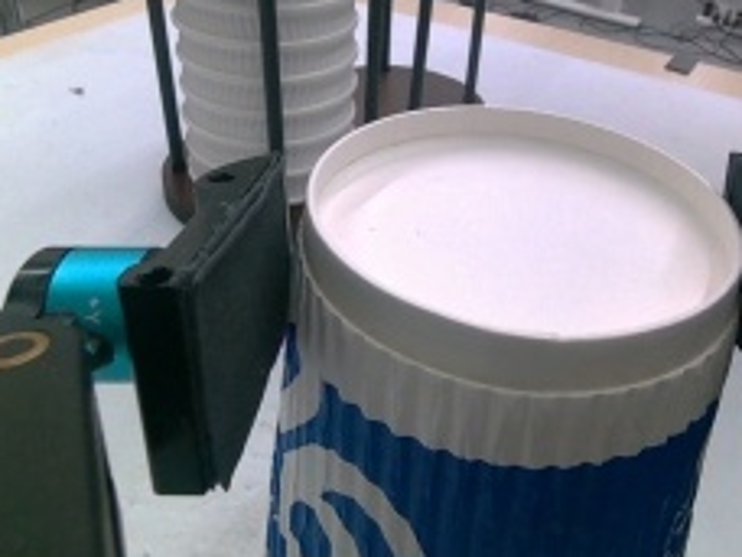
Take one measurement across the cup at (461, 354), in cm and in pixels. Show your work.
True span ~ 5.4 cm
Opposite edges: (290, 336), (724, 383)
Span in the image = sqrt((724 - 290)**2 + (383 - 336)**2) = 437 px
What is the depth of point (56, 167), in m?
0.35
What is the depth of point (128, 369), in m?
0.08
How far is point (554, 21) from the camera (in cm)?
274.0
